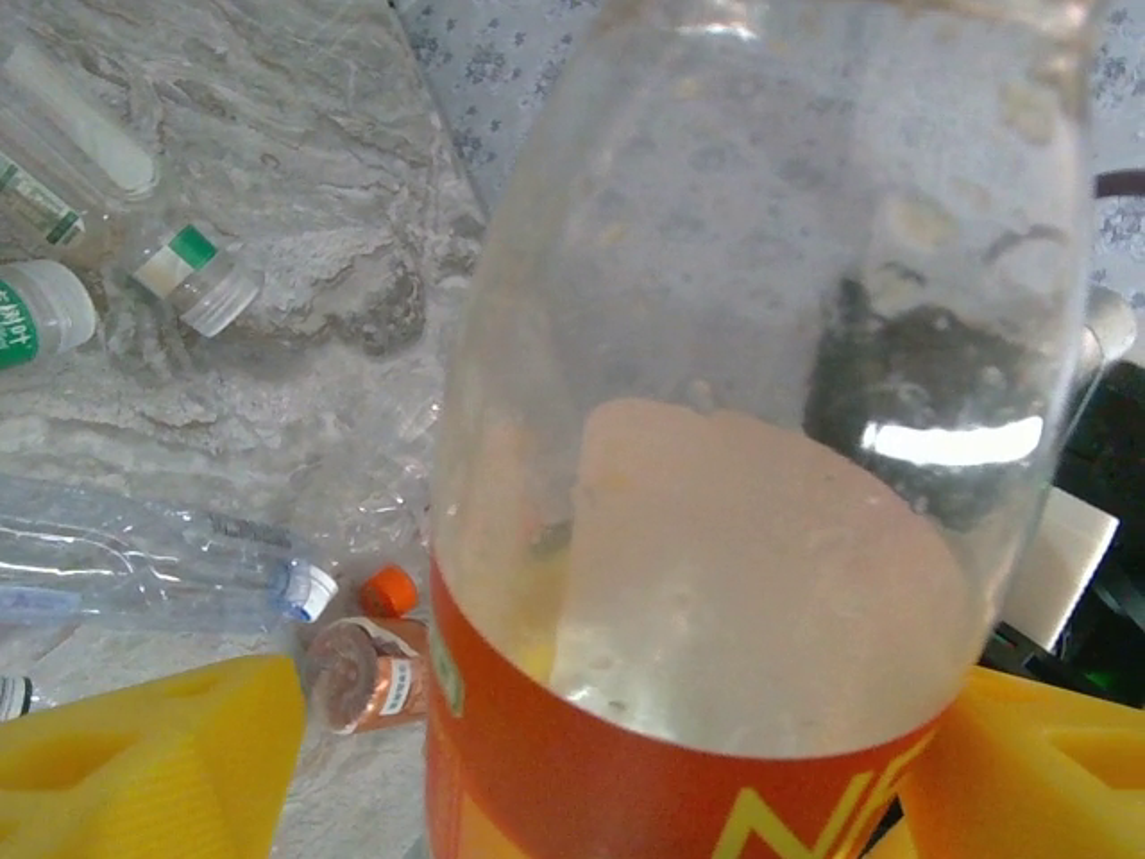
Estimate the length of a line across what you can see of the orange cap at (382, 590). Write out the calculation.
Physical span ≈ 3.3 cm
Edges: (360, 590), (415, 590)
Span in pixels = 415 - 360 = 55 px
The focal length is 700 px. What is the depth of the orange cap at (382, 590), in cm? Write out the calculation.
Distance = focal length · physical span / span in pixels = 700 · 3.3 / 55 = 42.0 cm
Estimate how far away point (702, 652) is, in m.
0.064
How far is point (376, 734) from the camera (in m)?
0.410
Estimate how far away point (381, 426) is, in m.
0.493
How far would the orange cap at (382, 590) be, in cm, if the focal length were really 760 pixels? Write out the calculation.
Distance = focal length · physical span / span in pixels = 760 · 3.3 / 55 = 45.6 cm
